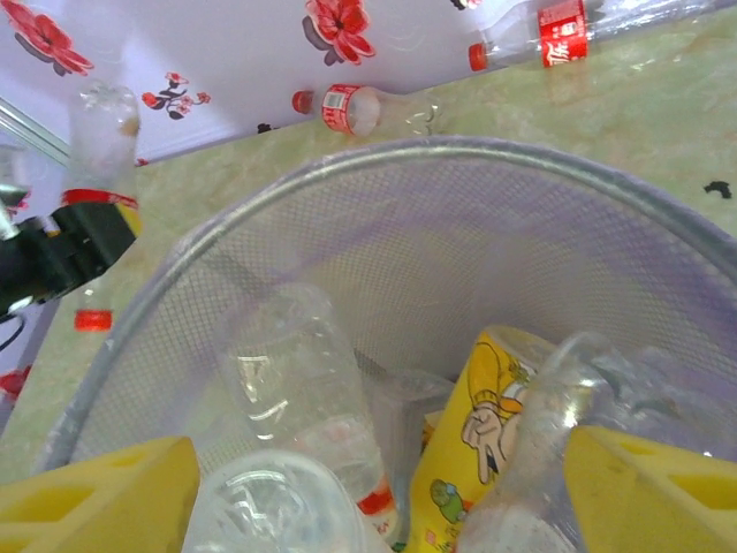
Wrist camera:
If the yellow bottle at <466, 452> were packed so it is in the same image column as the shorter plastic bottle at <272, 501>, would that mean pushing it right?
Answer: no
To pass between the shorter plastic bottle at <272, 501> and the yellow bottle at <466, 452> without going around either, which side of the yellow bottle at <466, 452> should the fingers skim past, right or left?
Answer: left
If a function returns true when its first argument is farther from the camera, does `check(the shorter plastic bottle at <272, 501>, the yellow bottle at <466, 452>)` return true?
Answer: no
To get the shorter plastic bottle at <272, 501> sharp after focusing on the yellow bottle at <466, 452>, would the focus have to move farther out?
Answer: no
